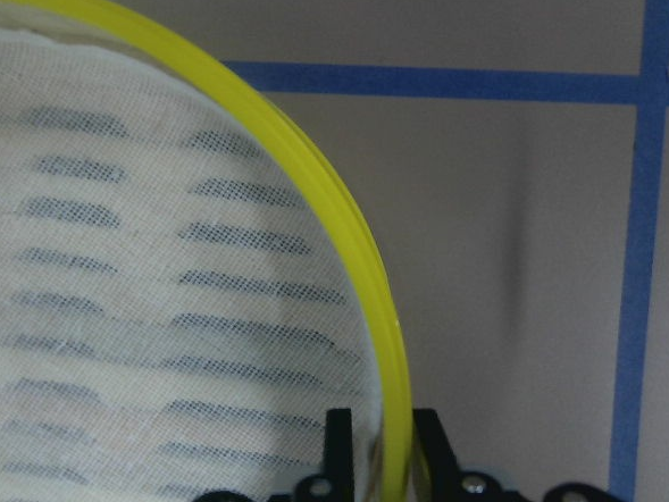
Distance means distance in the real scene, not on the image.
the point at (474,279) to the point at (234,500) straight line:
10.8 centimetres
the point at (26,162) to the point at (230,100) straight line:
7.5 centimetres
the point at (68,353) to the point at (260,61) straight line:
11.4 centimetres
